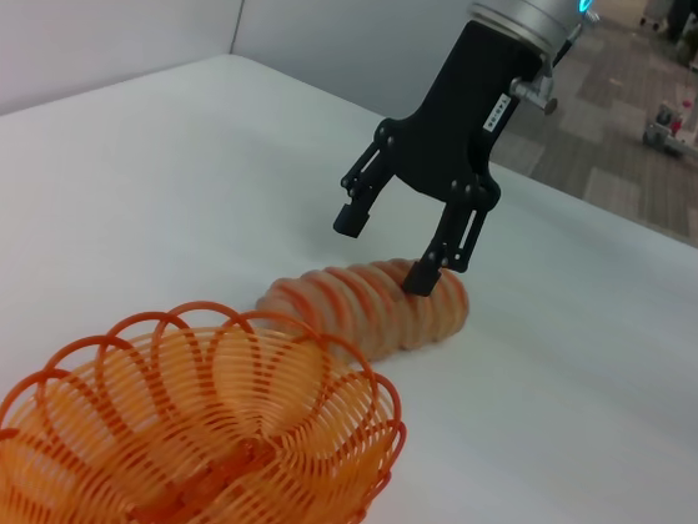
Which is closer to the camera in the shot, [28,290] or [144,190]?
[28,290]

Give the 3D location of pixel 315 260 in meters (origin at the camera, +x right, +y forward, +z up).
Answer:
(-0.023, 0.516, 0.001)

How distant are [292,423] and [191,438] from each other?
0.048 metres

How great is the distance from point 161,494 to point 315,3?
63.9 centimetres

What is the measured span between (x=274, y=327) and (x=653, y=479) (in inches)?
8.97

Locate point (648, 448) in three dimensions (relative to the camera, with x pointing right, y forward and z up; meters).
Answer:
(0.175, 0.447, -0.109)

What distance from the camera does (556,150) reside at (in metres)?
2.995

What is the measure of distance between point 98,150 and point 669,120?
356.4 centimetres

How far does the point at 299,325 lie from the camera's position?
0.360 m

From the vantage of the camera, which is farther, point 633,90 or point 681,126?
point 633,90

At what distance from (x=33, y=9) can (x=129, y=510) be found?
1.296ft

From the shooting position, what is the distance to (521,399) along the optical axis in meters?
0.449

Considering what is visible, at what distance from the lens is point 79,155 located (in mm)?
540

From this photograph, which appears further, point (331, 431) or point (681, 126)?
point (681, 126)

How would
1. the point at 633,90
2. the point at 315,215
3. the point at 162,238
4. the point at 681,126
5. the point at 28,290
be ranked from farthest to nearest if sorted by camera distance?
the point at 633,90, the point at 681,126, the point at 315,215, the point at 162,238, the point at 28,290

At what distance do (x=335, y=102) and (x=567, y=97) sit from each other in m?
3.214

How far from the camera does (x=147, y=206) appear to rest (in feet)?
1.671

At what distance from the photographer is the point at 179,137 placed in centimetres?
61.7

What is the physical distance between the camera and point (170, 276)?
1.467 feet

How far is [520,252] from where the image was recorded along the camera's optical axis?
2.069 feet

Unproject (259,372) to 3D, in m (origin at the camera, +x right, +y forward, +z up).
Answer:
(-0.042, 0.359, -0.052)

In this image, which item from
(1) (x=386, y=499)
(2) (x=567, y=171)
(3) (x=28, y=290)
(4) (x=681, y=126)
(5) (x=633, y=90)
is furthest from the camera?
(5) (x=633, y=90)

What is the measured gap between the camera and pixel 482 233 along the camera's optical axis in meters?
0.639
